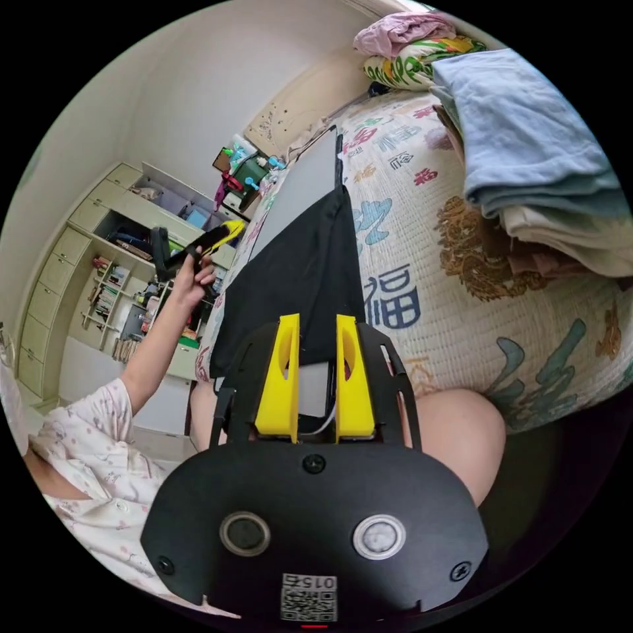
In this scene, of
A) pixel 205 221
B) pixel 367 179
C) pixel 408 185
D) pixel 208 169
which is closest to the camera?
pixel 408 185

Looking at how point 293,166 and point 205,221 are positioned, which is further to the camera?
point 205,221

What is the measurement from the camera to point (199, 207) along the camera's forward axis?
3.08m

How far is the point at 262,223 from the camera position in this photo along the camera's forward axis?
121.8 centimetres

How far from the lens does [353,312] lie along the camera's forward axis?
340 millimetres

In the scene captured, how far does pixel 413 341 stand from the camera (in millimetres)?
247

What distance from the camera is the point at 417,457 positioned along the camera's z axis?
4.4cm

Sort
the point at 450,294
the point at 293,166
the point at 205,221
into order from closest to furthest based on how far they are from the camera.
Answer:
1. the point at 450,294
2. the point at 293,166
3. the point at 205,221

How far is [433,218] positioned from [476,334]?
230mm

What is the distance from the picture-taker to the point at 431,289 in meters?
0.25

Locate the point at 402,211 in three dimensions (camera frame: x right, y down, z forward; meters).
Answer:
(0.191, -0.238, 0.338)

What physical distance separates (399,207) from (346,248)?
6.20 inches

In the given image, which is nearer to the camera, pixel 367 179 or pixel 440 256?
pixel 440 256

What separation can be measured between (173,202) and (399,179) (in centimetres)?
452.9

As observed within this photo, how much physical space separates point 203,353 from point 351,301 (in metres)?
1.01

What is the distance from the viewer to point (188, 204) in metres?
2.93

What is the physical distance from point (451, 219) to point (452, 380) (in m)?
0.27

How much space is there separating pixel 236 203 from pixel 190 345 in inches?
103.43

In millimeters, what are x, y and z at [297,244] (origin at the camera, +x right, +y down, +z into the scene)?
(-55, -242, 551)

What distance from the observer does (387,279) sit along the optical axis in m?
0.32

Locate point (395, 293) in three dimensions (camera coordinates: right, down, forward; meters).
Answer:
(0.136, -0.049, 0.295)

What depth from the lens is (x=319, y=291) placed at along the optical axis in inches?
15.82

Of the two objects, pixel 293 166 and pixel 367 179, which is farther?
pixel 293 166
